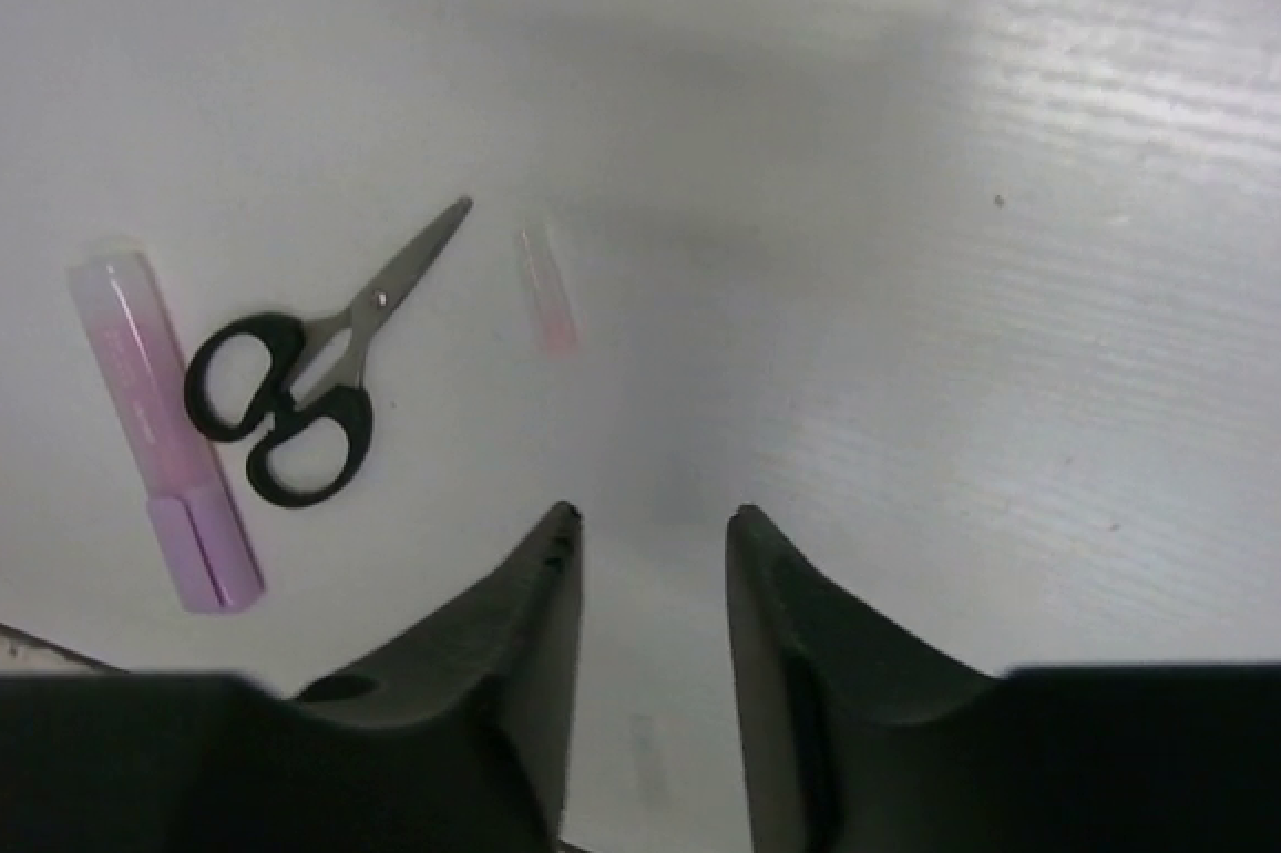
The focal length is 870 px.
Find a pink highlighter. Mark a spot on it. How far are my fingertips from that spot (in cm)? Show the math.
Where the fingertips would meet: at (653, 524), depth ~ 14.9 cm
Pink highlighter: at (207, 557), depth ~ 27.3 cm
Ahead = object depth - fingertip depth = 27.3 - 14.9 = 12.4 cm
Right of the fingertips ~ -14.2 cm
Down from the fingertips ~ 3.0 cm
Distance = sqrt(ahead**2 + right**2 + down**2) = sqrt(12.4**2 + (-14.2)**2 + 3.0**2) = 19.1 cm
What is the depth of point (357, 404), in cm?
25.0
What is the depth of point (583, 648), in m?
0.263
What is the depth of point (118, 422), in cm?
28.0
